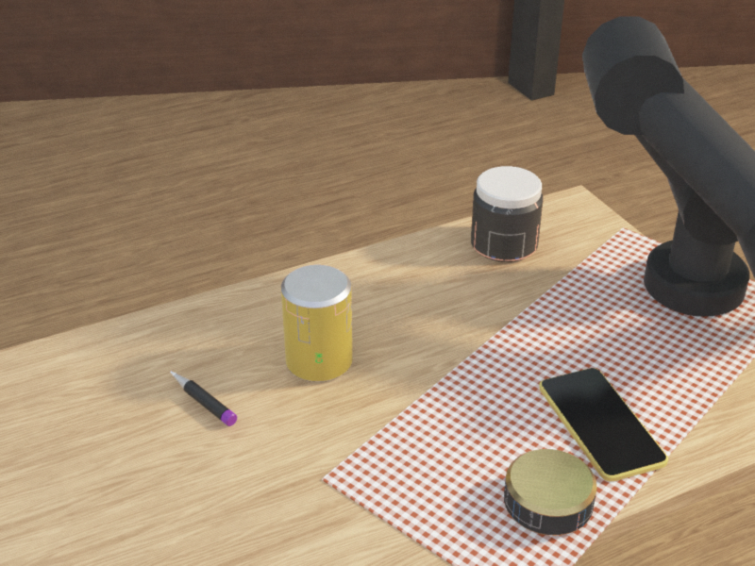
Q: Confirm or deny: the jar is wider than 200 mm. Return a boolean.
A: False
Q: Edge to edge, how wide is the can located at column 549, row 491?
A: 83 mm.
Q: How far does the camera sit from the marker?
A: 1140 mm.
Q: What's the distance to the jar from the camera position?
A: 1315 mm.
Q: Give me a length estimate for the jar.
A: 119 mm.
